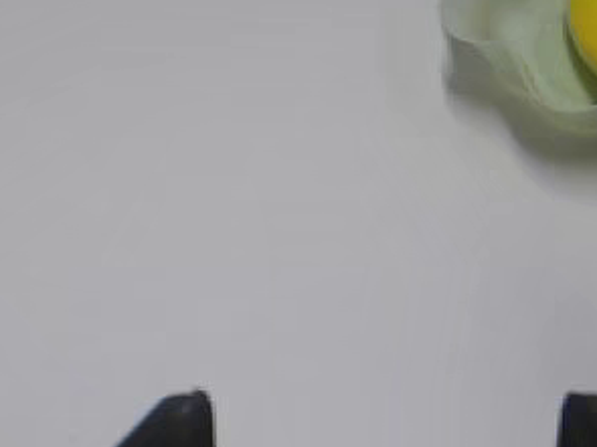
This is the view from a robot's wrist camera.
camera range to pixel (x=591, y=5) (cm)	52
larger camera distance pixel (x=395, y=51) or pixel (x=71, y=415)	pixel (x=395, y=51)
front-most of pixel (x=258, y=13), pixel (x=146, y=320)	pixel (x=146, y=320)
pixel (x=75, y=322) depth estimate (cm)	42
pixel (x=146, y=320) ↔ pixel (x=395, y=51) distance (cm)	22
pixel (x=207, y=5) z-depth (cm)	58
